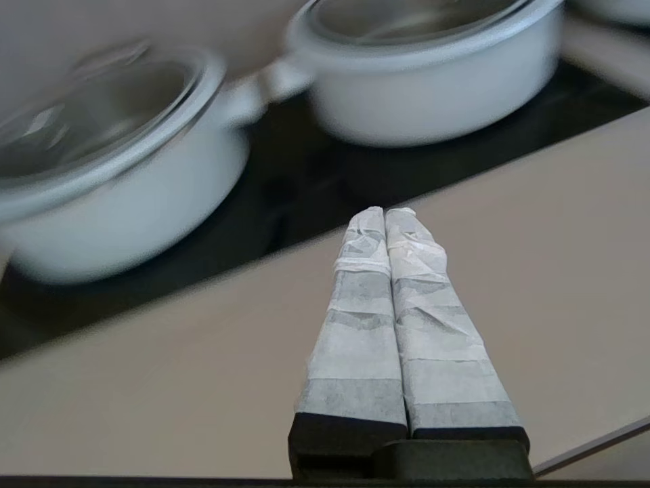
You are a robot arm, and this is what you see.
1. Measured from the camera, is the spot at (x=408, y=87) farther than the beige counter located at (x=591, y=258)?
yes
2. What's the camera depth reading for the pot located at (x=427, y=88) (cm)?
47.5 cm
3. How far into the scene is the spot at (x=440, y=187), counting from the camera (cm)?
47.3 cm
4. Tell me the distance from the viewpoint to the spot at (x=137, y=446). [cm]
34.1 cm
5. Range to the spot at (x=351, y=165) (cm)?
53.3 cm
